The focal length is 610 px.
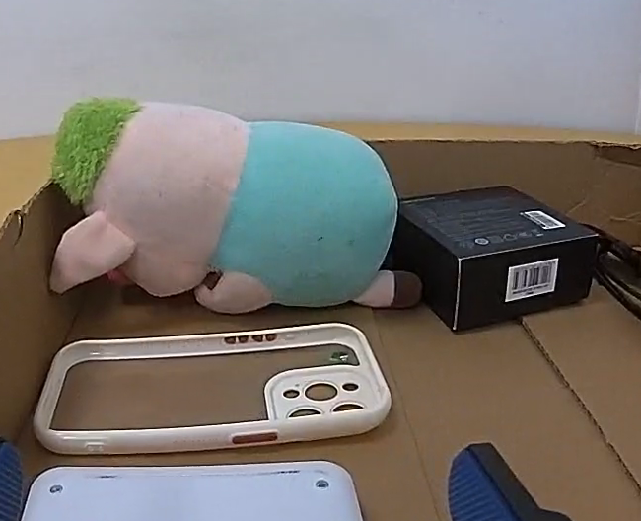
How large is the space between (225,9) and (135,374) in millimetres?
639

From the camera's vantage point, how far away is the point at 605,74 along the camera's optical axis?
0.89 m

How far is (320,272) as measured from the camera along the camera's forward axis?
0.994 ft

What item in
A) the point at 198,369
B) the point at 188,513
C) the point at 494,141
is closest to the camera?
the point at 188,513

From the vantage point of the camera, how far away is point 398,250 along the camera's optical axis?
36.3 centimetres

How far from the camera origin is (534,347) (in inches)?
12.06

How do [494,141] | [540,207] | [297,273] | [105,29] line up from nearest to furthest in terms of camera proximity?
[297,273] < [540,207] < [494,141] < [105,29]

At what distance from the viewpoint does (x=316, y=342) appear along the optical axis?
29.2 cm

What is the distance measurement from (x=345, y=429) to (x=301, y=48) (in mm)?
675

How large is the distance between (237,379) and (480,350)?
0.413ft

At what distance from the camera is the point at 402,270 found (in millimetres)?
359

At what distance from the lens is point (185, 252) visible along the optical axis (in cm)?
29.1

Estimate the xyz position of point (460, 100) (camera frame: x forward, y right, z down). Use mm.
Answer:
(869, 212, -237)

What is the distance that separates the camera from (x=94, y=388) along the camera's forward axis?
25.4 cm

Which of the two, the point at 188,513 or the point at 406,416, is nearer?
the point at 188,513

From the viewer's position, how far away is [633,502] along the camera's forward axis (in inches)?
7.92

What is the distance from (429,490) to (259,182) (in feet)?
0.52

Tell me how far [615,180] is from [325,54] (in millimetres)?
501

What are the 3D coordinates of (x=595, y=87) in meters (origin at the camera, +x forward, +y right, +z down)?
(0.891, 0.455, -0.279)

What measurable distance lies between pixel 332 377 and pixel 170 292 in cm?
10.1

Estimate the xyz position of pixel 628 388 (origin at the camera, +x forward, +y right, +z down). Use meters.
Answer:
(0.271, 0.156, 0.062)

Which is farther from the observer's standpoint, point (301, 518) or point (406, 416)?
point (406, 416)

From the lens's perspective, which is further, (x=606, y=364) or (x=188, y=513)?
(x=606, y=364)
